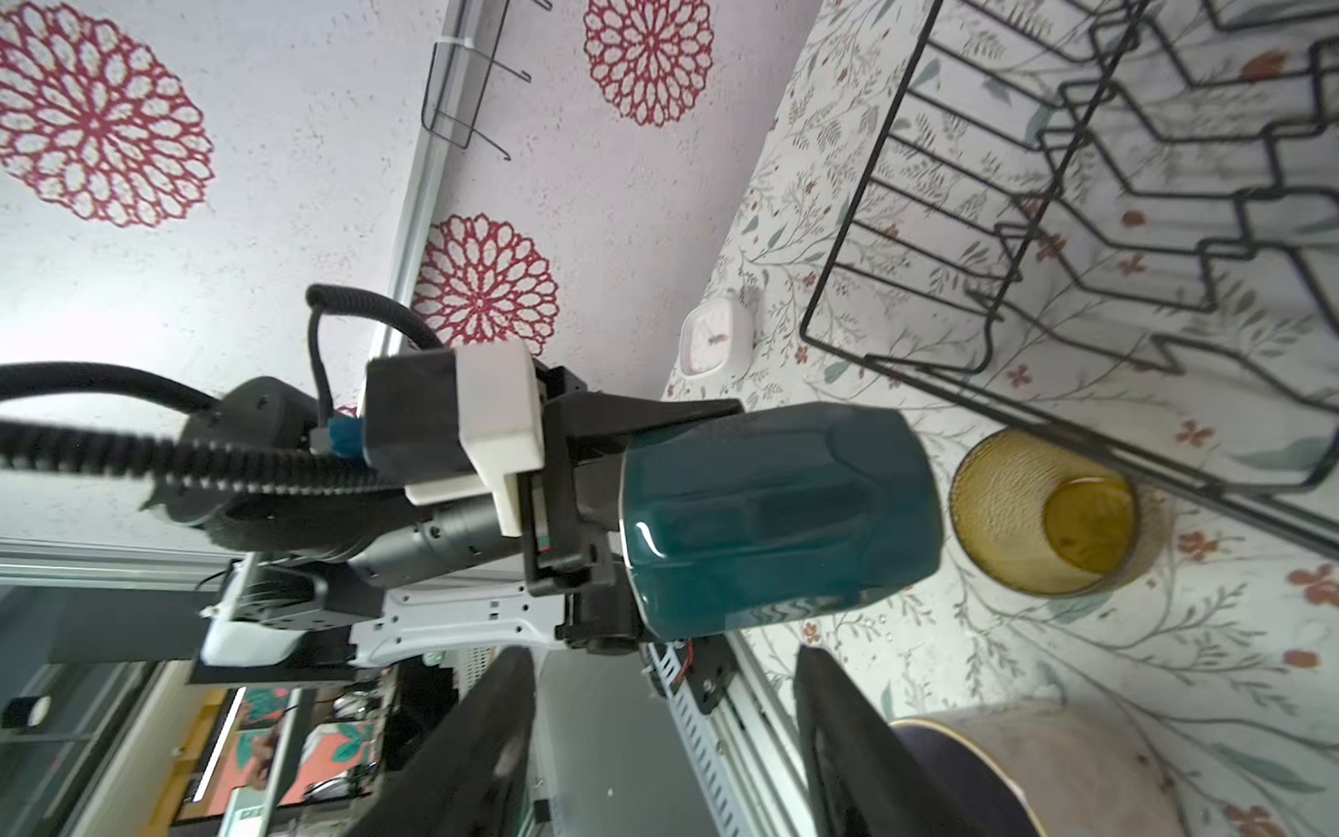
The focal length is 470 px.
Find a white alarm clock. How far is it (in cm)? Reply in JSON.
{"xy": [713, 338], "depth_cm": 55.2}
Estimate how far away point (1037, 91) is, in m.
0.328
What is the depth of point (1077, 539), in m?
0.260
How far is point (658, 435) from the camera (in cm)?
19.4
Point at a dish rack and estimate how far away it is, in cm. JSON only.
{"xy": [1090, 231], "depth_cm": 28.4}
